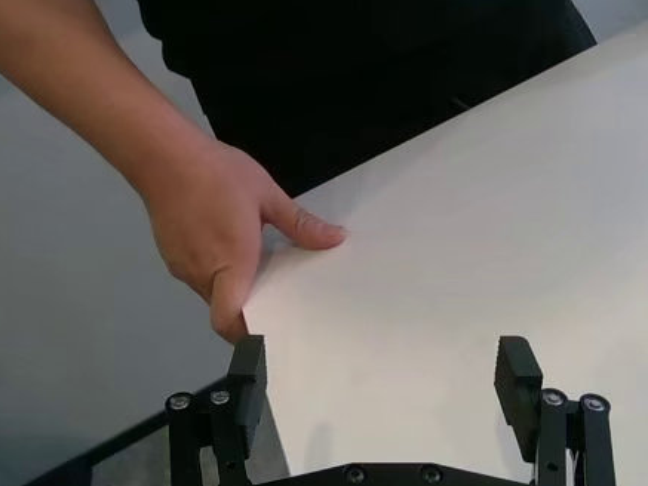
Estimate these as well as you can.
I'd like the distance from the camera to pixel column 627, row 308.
Roughly 0.236 m from the viewpoint.
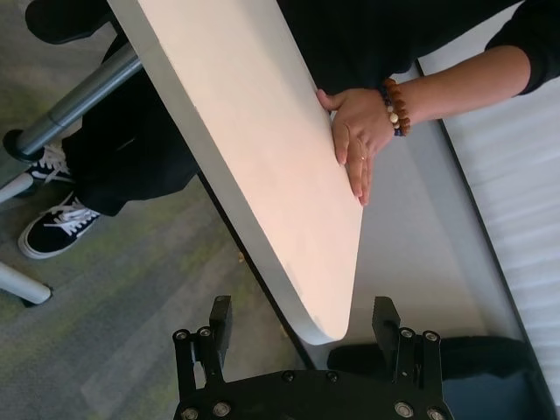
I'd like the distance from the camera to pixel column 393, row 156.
Roughly 1.314 m from the viewpoint.
